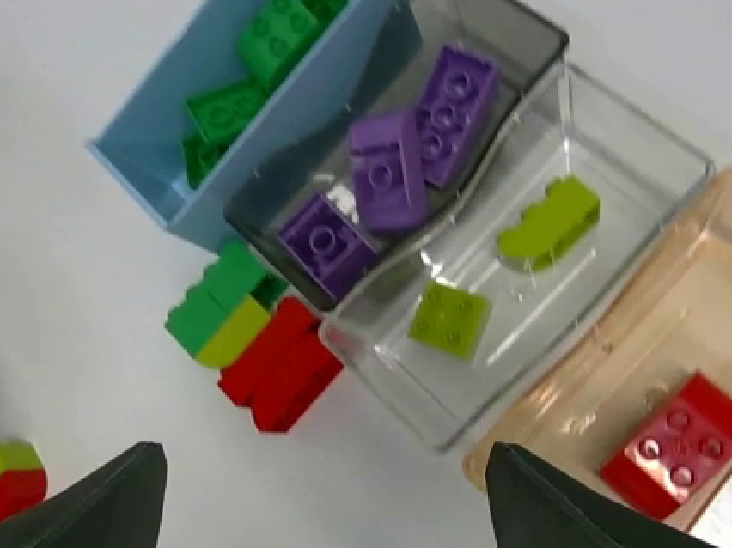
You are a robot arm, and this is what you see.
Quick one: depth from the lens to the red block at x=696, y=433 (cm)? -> roughly 27.1 centimetres
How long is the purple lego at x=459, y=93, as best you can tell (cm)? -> roughly 6.2 centimetres
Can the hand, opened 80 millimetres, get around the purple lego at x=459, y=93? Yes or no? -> yes
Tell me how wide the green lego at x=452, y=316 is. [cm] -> roughly 3.3 centimetres
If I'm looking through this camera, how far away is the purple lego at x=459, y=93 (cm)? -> roughly 33.9 centimetres
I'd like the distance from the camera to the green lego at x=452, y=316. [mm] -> roughly 331 millimetres
